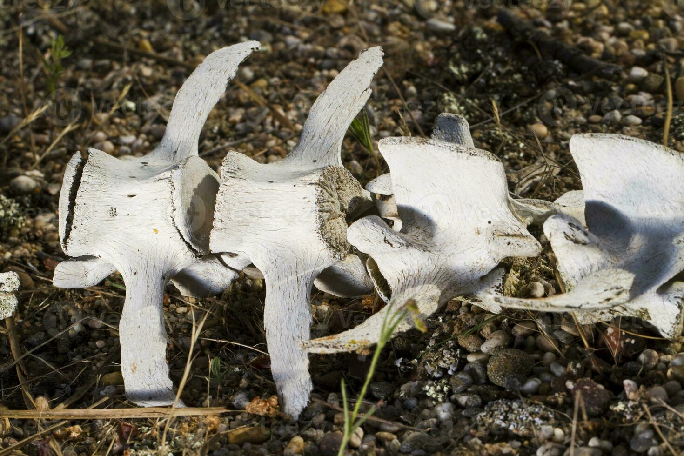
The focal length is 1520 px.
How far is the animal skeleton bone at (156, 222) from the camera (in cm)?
52.2
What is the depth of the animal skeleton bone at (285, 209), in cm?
51.1
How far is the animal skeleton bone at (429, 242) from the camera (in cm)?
50.2
